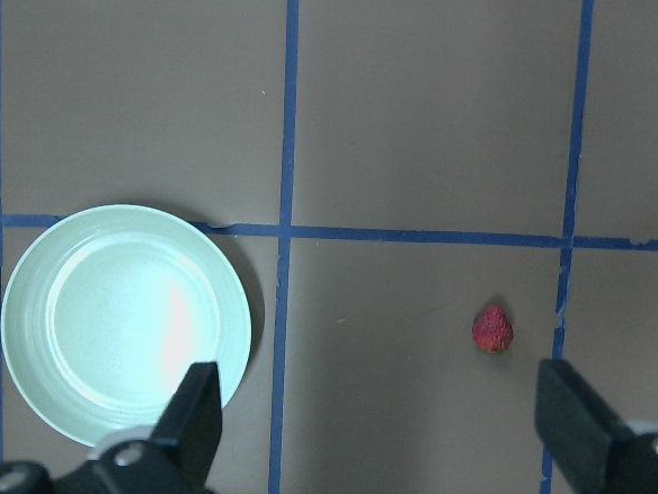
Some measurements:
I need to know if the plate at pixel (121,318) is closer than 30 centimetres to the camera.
No.
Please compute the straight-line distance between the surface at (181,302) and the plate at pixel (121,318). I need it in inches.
That's roughly 2.1 inches.
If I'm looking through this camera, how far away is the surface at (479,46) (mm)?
427 millimetres.
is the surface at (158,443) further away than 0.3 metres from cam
No.
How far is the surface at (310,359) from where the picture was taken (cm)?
45.0 centimetres or so.
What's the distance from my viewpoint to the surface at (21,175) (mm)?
It's about 436 millimetres away.
